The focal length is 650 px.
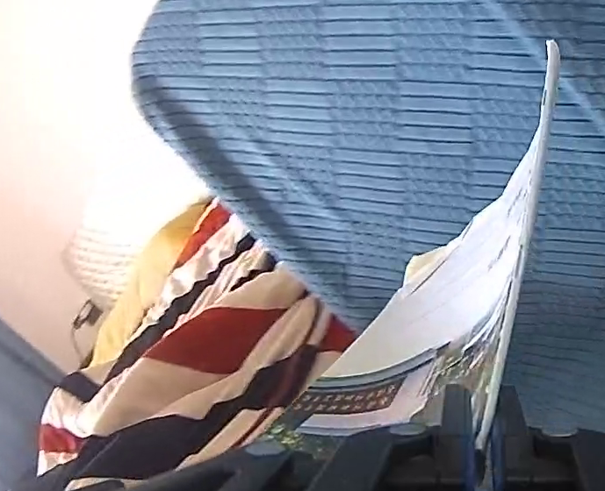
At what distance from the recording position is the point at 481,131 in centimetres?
46.1

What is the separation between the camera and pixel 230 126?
0.59 metres

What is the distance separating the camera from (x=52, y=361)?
294.6cm

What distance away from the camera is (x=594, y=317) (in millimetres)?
508

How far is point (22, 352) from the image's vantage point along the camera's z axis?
2883 millimetres

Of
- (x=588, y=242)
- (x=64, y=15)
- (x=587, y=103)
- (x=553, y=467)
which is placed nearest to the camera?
(x=553, y=467)

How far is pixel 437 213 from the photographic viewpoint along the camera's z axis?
0.52 meters

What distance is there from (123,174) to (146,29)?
153.0 centimetres

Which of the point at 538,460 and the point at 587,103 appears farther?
the point at 587,103

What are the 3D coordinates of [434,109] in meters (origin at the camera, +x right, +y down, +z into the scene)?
(0.095, -0.102, 0.471)

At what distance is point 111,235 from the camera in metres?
2.24

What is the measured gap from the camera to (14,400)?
2.78 metres

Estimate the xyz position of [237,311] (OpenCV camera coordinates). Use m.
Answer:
(-0.081, 0.079, 0.794)

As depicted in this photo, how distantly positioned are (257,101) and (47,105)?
1.69 meters

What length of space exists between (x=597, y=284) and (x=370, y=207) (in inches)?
7.90

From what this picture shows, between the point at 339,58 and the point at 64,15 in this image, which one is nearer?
the point at 339,58

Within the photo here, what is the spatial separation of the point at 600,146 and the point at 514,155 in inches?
2.57

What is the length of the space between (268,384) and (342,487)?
0.63 metres

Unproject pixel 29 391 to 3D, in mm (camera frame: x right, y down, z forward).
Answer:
(-1322, 658, 2848)

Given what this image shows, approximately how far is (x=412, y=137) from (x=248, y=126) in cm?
15.6

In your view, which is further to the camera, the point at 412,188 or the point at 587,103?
the point at 412,188

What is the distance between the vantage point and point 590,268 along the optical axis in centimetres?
48.2

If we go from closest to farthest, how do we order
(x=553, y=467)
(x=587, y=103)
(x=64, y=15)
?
(x=553, y=467) < (x=587, y=103) < (x=64, y=15)
